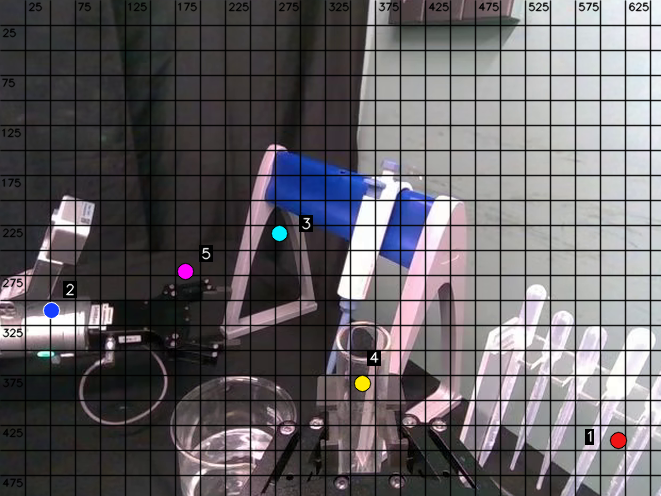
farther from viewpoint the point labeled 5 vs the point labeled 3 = The point labeled 3.
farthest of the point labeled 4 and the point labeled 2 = The point labeled 2.
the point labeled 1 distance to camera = 67.5 centimetres.
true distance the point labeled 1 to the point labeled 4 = 75.9 centimetres.
